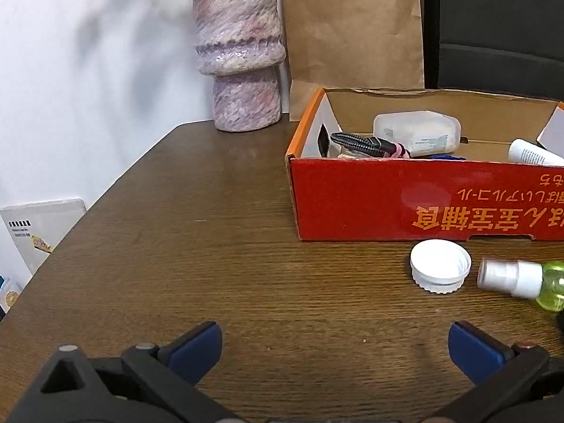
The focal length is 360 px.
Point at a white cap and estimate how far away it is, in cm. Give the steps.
Location: (440, 265)
Endpoints: (409, 260), (469, 272)
Size in pixels = √((469 − 409)² + (272 − 260)²) = 61 px
True size ≈ 4.1 cm
Distance from the camera = focal length × true size / size in pixels = 360 × 4.1 / 61 = 24.2 cm
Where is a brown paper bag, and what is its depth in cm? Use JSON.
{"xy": [351, 23], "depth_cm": 45.8}
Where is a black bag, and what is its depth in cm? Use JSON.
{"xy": [509, 14], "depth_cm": 38.9}
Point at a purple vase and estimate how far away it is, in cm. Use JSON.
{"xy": [238, 52], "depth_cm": 43.1}
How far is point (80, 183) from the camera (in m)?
0.706
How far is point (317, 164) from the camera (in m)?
0.238
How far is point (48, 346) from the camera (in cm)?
19.2
